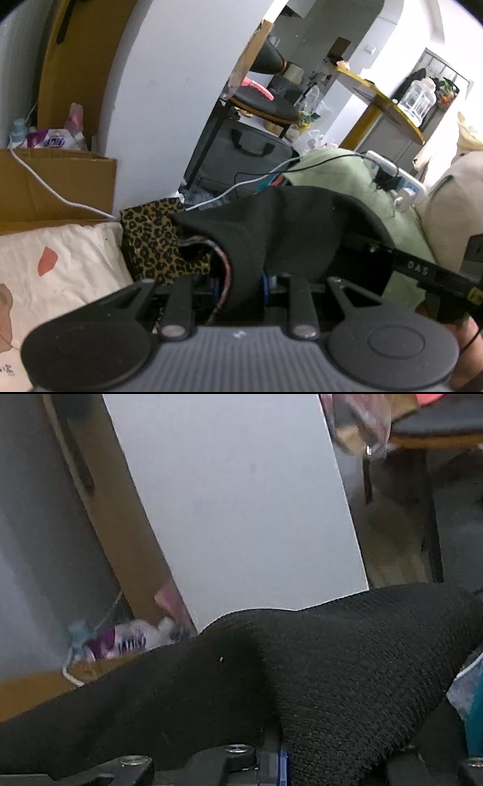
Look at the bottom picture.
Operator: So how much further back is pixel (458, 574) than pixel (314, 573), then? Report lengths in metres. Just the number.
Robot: 0.164
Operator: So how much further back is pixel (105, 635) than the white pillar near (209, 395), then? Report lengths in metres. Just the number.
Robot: 0.273
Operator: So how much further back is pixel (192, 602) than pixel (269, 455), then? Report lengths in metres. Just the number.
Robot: 0.097
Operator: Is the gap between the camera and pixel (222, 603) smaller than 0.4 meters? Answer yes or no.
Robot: No.
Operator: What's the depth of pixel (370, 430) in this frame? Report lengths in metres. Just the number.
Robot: 0.566
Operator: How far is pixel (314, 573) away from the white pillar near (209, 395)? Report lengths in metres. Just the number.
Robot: 0.243
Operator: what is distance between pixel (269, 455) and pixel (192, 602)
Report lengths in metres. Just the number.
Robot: 0.209
